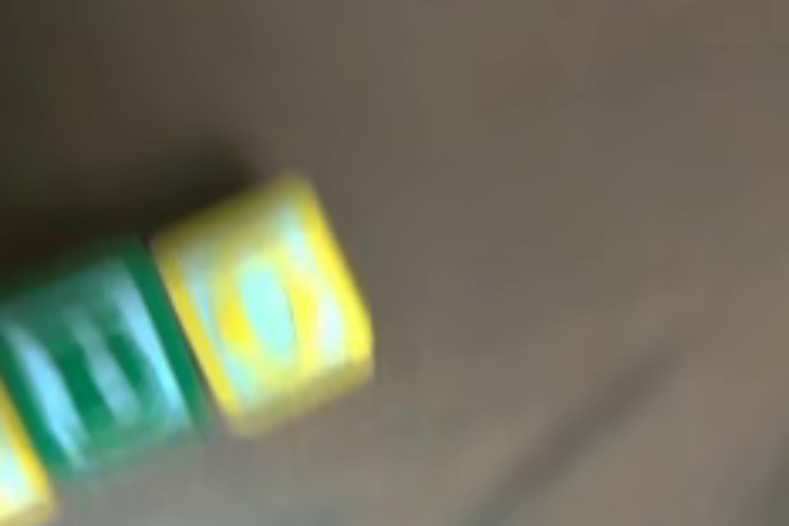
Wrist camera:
(1) The green-faced cube at column 79, row 328 less wide than 0.01 m? Write 1 for yes and 0 for no.
Solution: 0
(2) Depth reading at the yellow cube at column 251, row 261? Tell me briefly.
Solution: I'd estimate 0.184 m.
(3) What is the depth value of the green-faced cube at column 79, row 328? Tell me briefly.
Solution: It's 0.179 m away.
